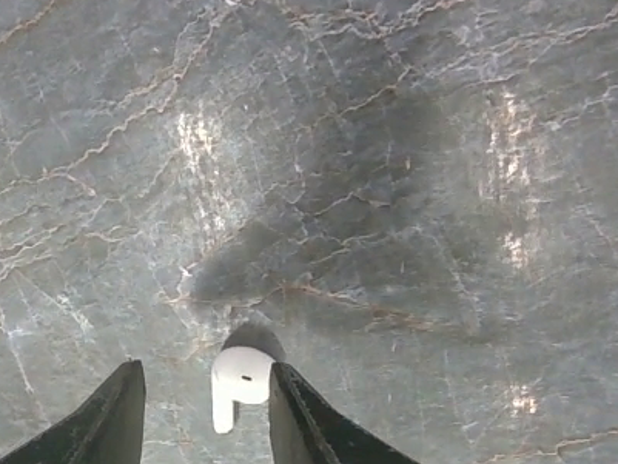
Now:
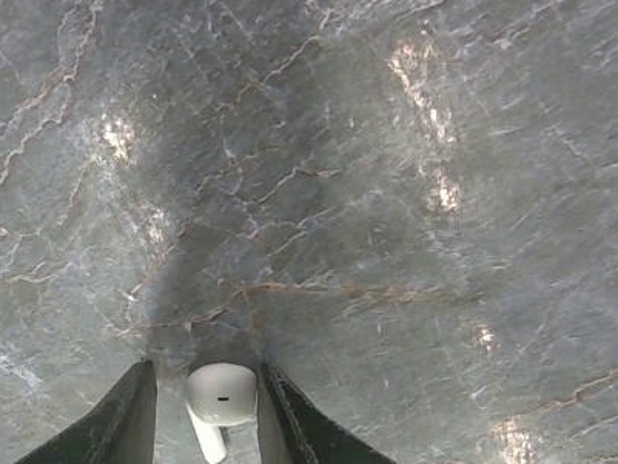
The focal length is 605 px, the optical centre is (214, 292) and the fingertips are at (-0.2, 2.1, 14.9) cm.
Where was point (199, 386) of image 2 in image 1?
[226, 363]
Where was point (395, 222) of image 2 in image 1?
[427, 258]
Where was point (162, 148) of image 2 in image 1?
[242, 152]
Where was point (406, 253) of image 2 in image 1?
[431, 287]
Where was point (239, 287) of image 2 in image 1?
[280, 284]
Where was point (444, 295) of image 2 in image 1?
[457, 332]
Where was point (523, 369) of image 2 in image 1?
[513, 414]
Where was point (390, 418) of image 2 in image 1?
[386, 431]
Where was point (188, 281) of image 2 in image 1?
[238, 269]
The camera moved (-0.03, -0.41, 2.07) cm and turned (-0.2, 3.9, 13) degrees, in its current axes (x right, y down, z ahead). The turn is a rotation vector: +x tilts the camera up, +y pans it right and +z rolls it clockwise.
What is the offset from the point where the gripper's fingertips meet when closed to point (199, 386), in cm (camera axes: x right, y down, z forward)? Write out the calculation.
Match in image 1: (226, 363)
Lens distortion: small
Without the rotation = (226, 363) rotated by (0.2, -3.9, -13) degrees = (201, 361)
Parallax in y = 361 - 386 = -25 px
Pixels from centre = 361 - 292 = 69 px
Depth = (focal length * move down - pixels from centre * move ahead) / parallax = (605 * (-0.41) - 69 * 2.07) / (-25) = (-248.05 - 142.83) / (-25) = -390.88 / (-25) = 15.6 cm
Right of the camera = (x - centre x) * depth / focal length = (199 - 214) * 15.6 / 605 = -0.4 cm
Down from the camera = (y - centre y) * depth / focal length = (386 - 292) * 15.6 / 605 = 2.4 cm
From the fingertips = (right, down, depth) - fingertips = (-0.4, 2.4, 15.6) - (-0.2, 2.1, 14.9) = (-0.2, 0.3, 0.7) cm
Between the fingers? yes
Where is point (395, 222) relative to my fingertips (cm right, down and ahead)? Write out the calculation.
Match in image 1: (427, 258)
Lens distortion: small
Without the rotation = (427, 258) rotated by (0.2, -3.9, -13) degrees = (369, 215)
Parallax in x = 369 - 395 = -26 px
Pixels from centre = 369 - 214 = 155 px
Depth = (focal length * move right - pixels from centre * move ahead) / parallax = (605 * (-0.03) - 155 * 2.07) / (-26) = (-18.15 - 320.85) / (-26) = -339 / (-26) = 13.0 cm
Right of the camera = (x - centre x) * depth / focal length = (395 - 214) * 13.0 / 605 = 3.9 cm
Down from the camera = (y - centre y) * depth / focal length = (222 - 292) * 13.0 / 605 = -1.5 cm
From the fingertips = (right, down, depth) - fingertips = (3.9, -1.5, 13.0) - (-0.2, 2.1, 14.9) = (4.1, -3.6, -1.9) cm
Between the fingers? no
